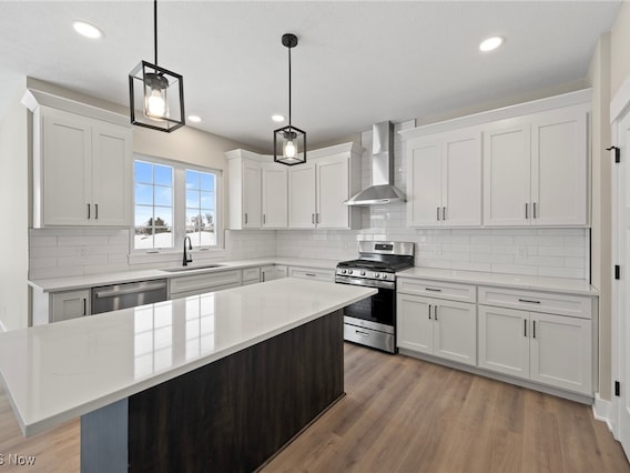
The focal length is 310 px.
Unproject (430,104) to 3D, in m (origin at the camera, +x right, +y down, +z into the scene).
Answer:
(1.31, -1.48, 3.46)

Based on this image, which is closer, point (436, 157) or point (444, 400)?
point (444, 400)

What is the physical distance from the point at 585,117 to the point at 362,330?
9.73ft

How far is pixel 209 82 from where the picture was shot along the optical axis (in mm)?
3011

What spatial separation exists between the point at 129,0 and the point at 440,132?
9.59 ft

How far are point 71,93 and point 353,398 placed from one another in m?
3.92

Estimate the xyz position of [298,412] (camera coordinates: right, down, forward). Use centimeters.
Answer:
(-10, 119, 212)

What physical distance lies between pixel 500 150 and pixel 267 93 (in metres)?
2.41

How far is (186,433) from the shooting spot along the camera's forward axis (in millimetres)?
1466

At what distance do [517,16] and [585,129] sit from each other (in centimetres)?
121

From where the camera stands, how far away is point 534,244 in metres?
3.11

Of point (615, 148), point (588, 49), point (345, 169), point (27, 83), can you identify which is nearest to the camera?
point (615, 148)

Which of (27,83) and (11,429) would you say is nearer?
(11,429)

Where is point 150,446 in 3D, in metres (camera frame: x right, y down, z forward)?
(-0.68, 0.88, 1.33)

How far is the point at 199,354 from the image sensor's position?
1217 millimetres

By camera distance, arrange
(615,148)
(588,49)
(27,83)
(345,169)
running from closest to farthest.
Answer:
(615,148), (588,49), (27,83), (345,169)

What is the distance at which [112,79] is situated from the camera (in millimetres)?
2969

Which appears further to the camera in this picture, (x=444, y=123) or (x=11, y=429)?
(x=444, y=123)

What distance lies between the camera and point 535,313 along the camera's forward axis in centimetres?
258

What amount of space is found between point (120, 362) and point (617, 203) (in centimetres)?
286

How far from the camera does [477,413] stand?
91.6 inches

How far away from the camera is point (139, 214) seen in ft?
12.7

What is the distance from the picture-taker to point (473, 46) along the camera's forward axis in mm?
2344
